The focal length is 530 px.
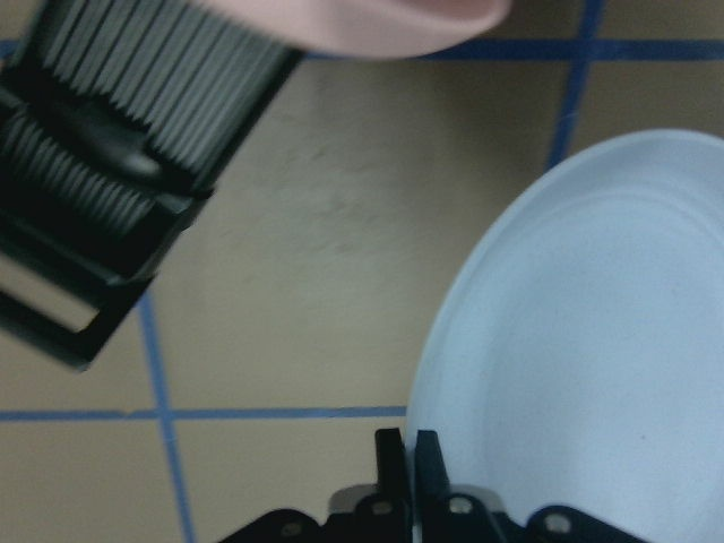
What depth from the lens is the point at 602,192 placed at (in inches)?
7.18

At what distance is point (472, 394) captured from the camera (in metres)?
0.188

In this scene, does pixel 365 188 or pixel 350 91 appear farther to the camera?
pixel 365 188

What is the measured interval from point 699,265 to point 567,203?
0.064 meters

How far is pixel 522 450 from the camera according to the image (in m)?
0.195

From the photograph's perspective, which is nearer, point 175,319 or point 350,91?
point 350,91

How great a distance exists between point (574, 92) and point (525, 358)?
0.174m

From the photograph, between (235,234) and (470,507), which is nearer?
(470,507)

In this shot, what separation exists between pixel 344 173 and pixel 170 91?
0.384 ft

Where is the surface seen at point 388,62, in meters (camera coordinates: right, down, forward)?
(0.009, -0.107, 0.273)

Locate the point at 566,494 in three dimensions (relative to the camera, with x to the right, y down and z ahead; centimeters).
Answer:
(7.4, 8.5, 20.0)

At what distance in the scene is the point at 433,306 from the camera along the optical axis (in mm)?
355

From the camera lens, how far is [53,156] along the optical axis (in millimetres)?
206

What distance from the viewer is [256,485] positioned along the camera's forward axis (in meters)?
0.420

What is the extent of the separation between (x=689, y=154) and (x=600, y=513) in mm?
137

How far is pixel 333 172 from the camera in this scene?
298mm

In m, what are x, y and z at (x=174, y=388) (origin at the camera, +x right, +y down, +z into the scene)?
(-0.135, 0.081, 0.362)

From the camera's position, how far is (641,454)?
0.683ft

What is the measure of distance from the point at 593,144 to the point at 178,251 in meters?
0.251

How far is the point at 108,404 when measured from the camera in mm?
362

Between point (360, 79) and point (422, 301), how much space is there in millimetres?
147

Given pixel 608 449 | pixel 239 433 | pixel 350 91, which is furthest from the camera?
pixel 239 433

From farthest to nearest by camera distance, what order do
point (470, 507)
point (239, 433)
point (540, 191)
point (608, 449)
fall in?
point (239, 433), point (608, 449), point (540, 191), point (470, 507)
